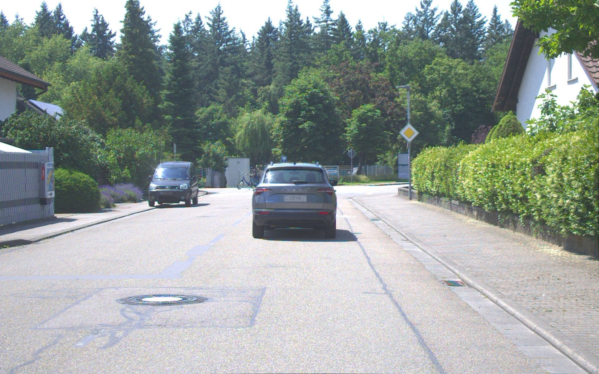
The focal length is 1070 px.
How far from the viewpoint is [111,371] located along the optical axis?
7831mm

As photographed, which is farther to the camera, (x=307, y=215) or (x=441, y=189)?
(x=441, y=189)

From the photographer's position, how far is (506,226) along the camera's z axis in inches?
973

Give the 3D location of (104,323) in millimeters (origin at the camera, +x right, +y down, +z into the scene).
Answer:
(-1822, 1316, 10104)

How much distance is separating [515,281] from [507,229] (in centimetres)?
990

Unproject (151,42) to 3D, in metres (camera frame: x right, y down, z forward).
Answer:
(-9.12, -8.76, 66.87)

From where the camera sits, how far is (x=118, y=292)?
12.5 m

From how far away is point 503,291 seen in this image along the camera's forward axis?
1278 cm

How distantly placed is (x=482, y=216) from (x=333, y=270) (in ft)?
44.0

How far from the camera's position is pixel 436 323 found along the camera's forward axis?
10.4 m

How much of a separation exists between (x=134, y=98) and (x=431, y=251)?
47075mm

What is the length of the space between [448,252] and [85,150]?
71.7 ft

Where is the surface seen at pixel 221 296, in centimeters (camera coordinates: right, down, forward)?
(-87, 128, 1216)

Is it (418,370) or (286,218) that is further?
(286,218)

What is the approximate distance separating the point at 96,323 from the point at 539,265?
796 cm

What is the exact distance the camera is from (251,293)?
1257 cm

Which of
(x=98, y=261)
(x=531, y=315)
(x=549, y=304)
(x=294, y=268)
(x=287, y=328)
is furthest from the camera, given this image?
(x=98, y=261)

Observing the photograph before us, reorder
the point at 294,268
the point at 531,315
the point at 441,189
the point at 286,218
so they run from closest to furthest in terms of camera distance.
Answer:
1. the point at 531,315
2. the point at 294,268
3. the point at 286,218
4. the point at 441,189

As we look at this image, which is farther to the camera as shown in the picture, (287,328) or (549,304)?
(549,304)

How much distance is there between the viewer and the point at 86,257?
17.6 m

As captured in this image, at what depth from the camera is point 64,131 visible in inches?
1465

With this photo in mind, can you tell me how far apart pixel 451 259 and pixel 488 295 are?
4.27 m

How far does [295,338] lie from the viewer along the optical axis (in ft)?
30.9
